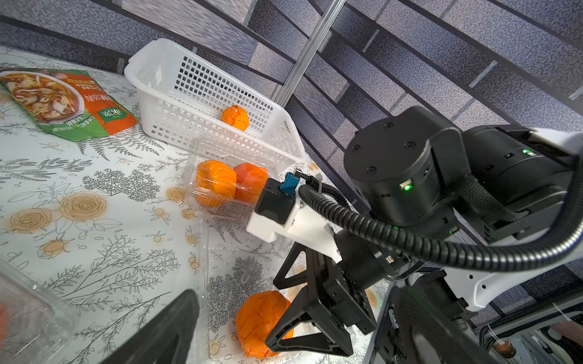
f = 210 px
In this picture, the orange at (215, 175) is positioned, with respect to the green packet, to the right.
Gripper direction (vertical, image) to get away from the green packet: down.
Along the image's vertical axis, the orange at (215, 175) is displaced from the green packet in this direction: down.
